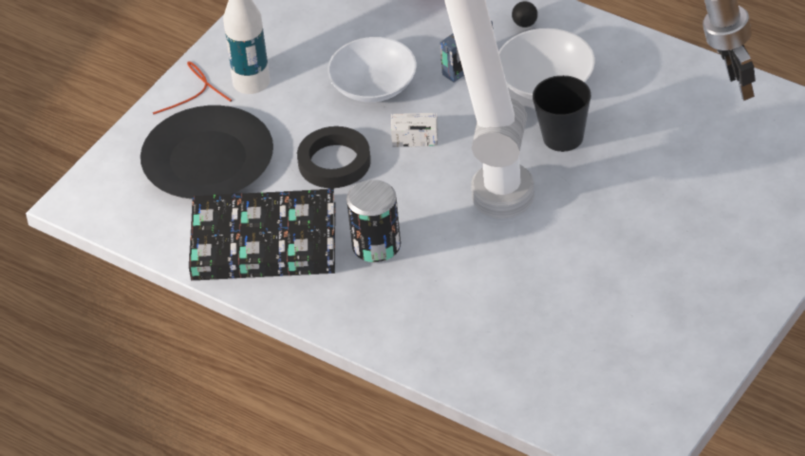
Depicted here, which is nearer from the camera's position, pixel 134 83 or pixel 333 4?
pixel 333 4

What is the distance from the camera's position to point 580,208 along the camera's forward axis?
428.6 centimetres

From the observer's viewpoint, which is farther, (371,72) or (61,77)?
(61,77)

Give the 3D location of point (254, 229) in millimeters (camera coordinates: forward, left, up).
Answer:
(4258, 223, -2)

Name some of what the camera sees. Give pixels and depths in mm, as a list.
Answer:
- box (414,129): 4376 mm
- bowl (544,58): 4510 mm

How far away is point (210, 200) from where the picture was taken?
430.6 cm

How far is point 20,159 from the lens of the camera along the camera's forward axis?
5.327 meters

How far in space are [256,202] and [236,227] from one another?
5.8cm

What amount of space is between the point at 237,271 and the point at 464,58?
1.568ft

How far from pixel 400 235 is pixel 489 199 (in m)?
0.146

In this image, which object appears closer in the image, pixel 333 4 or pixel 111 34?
pixel 333 4

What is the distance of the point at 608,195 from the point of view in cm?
430.2

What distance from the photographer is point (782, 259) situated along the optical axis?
4.186 m

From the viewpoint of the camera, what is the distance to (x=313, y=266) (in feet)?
13.828

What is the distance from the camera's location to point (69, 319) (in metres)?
5.033

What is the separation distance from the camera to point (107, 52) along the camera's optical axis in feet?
18.101

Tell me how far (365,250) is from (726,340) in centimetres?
55.6

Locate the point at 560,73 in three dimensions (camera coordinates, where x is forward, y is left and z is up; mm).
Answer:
(4489, -252, 246)
